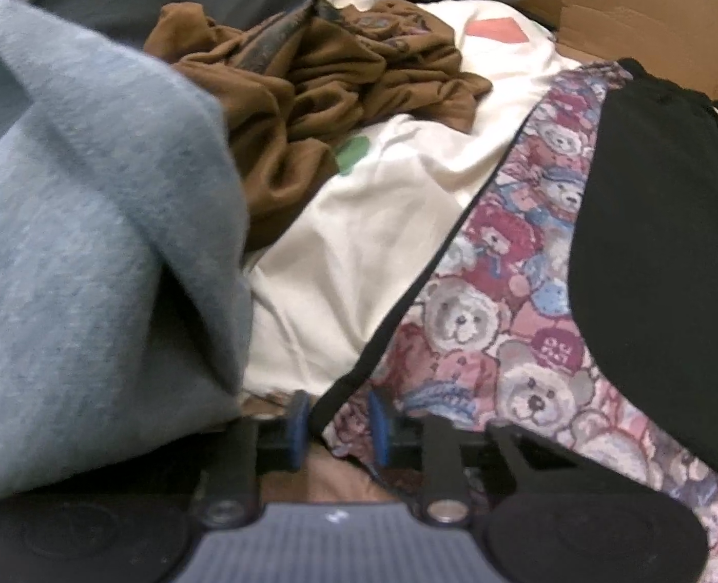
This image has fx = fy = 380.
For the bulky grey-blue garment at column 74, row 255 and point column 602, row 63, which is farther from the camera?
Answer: point column 602, row 63
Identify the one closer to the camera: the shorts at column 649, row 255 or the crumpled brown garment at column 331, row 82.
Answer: the shorts
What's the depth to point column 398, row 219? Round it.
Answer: about 0.19 meters
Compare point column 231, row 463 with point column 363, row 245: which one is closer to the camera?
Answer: point column 231, row 463
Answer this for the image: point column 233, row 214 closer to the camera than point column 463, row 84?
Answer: yes
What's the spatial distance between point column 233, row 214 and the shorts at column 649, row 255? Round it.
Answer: about 0.21 meters
